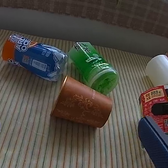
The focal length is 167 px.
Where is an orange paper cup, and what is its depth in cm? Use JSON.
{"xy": [82, 105], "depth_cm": 23.8}
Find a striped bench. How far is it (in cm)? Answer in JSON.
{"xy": [18, 158], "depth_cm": 20.7}
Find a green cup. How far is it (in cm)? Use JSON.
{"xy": [94, 67], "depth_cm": 30.7}
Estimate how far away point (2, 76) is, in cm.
32.4
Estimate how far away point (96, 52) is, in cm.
35.4
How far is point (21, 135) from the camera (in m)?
0.238
